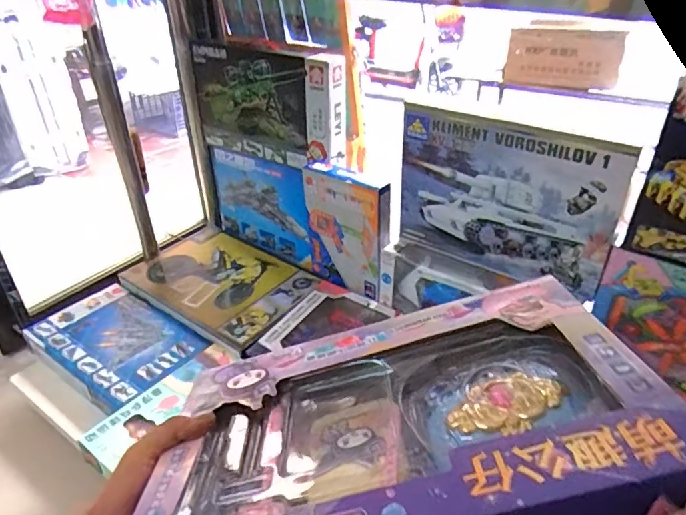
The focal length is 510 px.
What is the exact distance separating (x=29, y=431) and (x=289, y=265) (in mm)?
740

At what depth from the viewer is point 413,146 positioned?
1.112 m

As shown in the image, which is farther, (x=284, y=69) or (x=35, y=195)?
(x=35, y=195)

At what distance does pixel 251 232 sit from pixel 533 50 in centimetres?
157.3

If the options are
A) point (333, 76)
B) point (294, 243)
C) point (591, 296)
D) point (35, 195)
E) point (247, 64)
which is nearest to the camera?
point (591, 296)

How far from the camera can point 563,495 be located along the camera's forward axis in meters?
0.252

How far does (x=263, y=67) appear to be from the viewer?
129.3 cm

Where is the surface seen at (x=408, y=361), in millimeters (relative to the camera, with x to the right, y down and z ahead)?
(54, 85, 420)

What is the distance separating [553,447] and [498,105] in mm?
2501

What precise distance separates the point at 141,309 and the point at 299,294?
1.351 feet

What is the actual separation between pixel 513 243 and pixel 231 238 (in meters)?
0.873

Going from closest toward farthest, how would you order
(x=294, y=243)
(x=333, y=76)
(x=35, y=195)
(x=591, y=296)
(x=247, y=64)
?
(x=591, y=296), (x=333, y=76), (x=247, y=64), (x=294, y=243), (x=35, y=195)

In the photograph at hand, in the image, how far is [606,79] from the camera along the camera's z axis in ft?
7.383

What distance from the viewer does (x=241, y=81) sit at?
4.478ft

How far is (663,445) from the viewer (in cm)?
25.9

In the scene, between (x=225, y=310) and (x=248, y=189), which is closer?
(x=225, y=310)

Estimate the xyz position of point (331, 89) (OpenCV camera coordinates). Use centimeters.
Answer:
(-2.9, -40.6, 122.8)

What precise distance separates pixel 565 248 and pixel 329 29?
0.954m

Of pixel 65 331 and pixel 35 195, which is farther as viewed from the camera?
pixel 35 195

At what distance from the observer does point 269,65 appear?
128.7 centimetres

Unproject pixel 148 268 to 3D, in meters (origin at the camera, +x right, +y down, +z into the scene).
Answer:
(-0.546, 0.031, 1.428)

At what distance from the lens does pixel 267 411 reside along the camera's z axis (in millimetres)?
413

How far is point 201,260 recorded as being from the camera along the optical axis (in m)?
1.510
